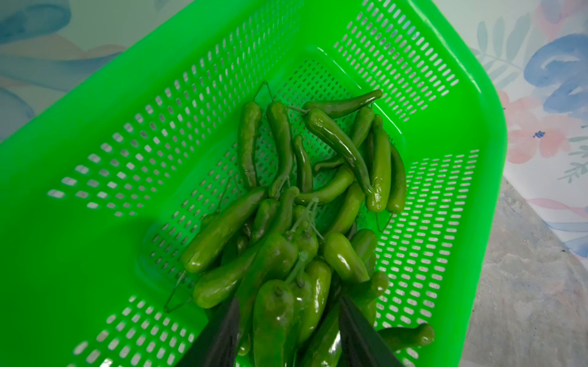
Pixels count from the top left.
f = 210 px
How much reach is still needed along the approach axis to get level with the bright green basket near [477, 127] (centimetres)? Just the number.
16
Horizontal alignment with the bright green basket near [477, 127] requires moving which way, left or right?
right
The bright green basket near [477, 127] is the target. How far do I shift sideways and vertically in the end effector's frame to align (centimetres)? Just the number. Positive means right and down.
[20, -4]
